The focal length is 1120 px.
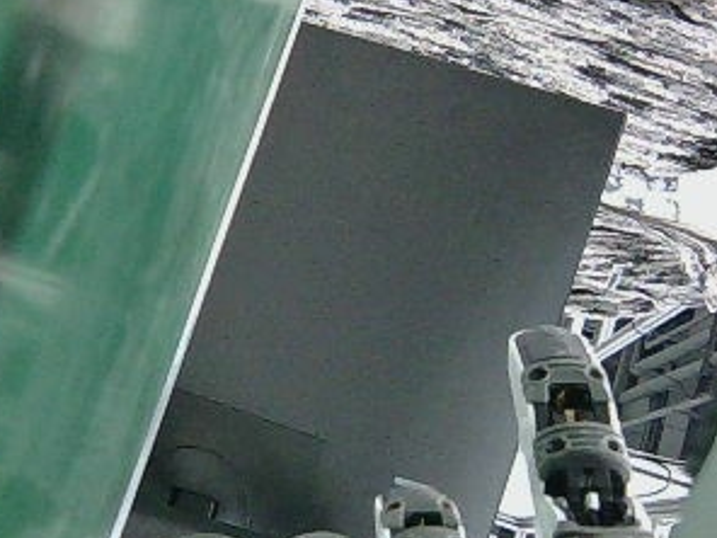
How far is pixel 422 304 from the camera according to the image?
0.584 meters

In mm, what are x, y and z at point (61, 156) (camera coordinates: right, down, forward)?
(-28, -11, 108)

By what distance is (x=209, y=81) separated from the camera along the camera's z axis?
0.182 metres

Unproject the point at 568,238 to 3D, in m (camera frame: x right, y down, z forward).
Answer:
(0.106, -0.015, 0.572)

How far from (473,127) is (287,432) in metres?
0.188

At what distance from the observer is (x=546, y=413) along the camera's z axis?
0.214m

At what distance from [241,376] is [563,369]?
394mm

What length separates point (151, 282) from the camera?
7.78 inches

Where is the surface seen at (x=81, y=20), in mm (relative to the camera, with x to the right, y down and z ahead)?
(-25, -22, 100)

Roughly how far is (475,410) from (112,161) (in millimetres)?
471

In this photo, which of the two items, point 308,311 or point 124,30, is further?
point 308,311

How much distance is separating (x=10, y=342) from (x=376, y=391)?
485mm

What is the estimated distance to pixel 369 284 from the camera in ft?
1.929

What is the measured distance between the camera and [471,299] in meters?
0.581

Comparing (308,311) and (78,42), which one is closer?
(78,42)

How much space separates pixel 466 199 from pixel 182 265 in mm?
344

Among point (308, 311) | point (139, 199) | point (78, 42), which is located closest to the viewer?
point (78, 42)

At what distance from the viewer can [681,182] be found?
126.6 centimetres

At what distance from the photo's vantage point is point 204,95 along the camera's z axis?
0.595 ft

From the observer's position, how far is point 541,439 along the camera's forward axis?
0.686ft

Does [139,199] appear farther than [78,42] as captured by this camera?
Yes

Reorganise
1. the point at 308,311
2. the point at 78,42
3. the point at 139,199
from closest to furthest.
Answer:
the point at 78,42 → the point at 139,199 → the point at 308,311

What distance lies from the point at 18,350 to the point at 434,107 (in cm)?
48.1
